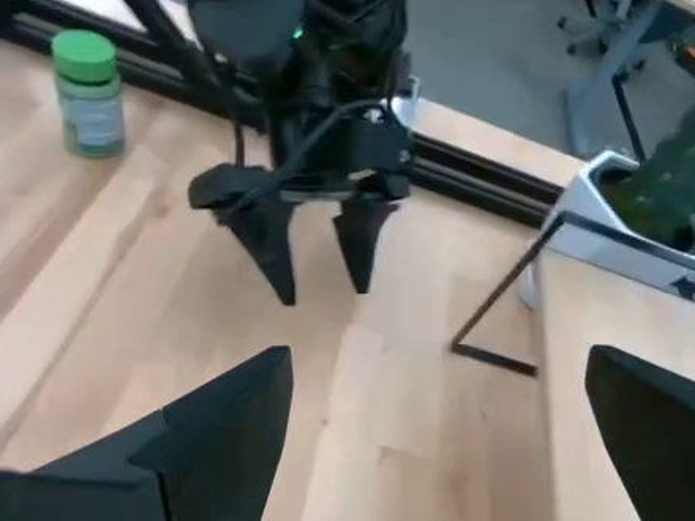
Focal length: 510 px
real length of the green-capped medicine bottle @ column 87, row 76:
10 cm
